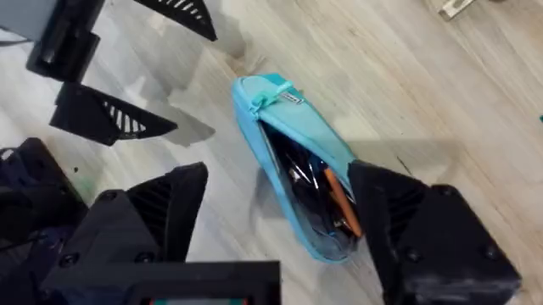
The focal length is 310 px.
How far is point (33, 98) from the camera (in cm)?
46.3
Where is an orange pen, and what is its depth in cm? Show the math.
Location: (340, 203)
Endpoints: (325, 169), (360, 236)
Apparent span = √((360 − 325)² + (236 − 169)²) = 76 px
Physical span ≈ 8.2 cm
Distance = focal length × physical span / apparent span = 310 × 8.2 / 76 = 33.4 cm
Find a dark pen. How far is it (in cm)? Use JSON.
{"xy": [302, 173], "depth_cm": 35.3}
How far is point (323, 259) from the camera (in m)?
0.310
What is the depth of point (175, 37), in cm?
42.4
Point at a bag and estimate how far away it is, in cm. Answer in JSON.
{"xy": [288, 127], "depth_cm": 29.8}
